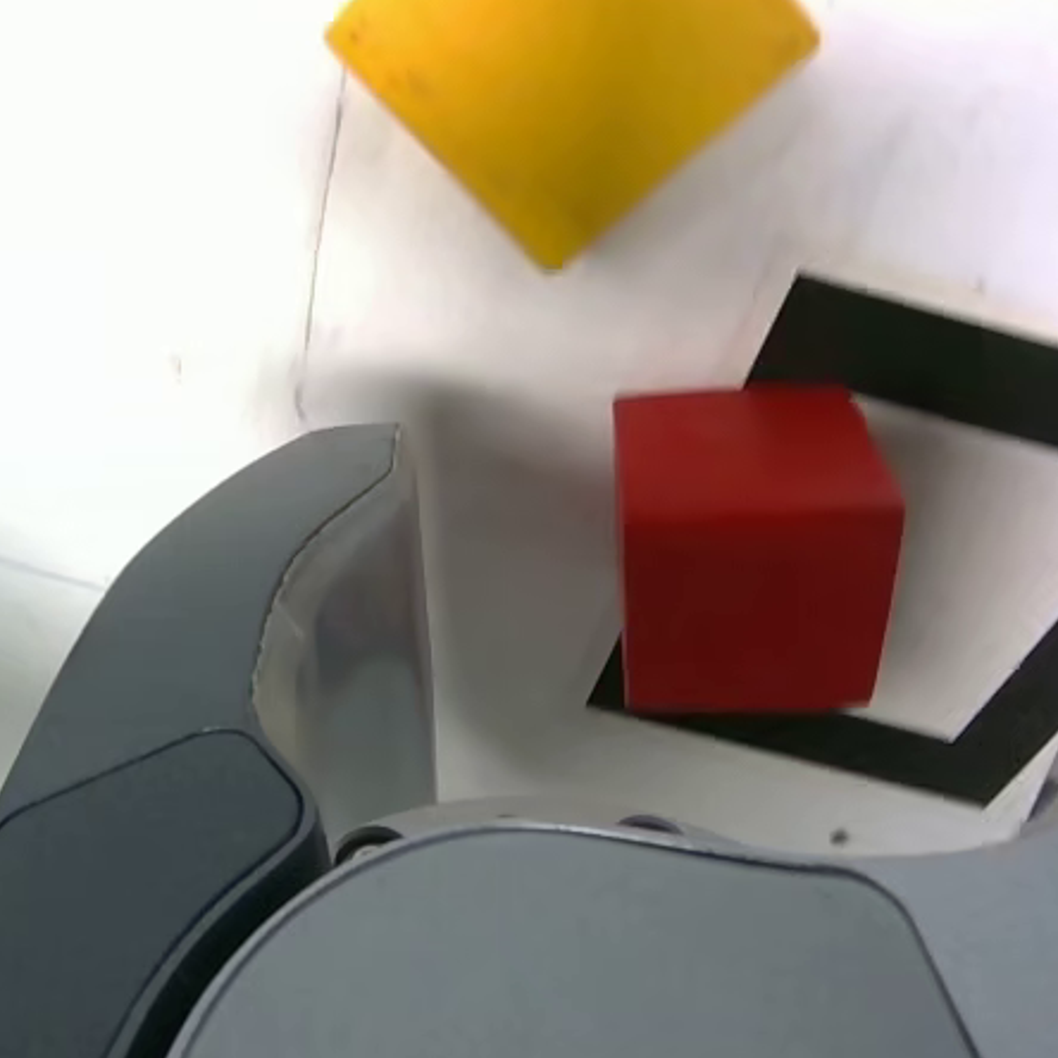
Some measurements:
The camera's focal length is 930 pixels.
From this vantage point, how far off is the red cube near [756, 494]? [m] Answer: Looking through the camera, the red cube near [756, 494] is about 0.138 metres away.
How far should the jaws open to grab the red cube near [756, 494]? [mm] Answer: The true width of the red cube near [756, 494] is 40 millimetres.
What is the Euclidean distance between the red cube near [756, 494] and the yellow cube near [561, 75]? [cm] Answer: A string stretched from the red cube near [756, 494] to the yellow cube near [561, 75] would measure 6.7 centimetres.
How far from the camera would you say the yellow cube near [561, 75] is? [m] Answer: The yellow cube near [561, 75] appears at a camera distance of 0.105 metres.
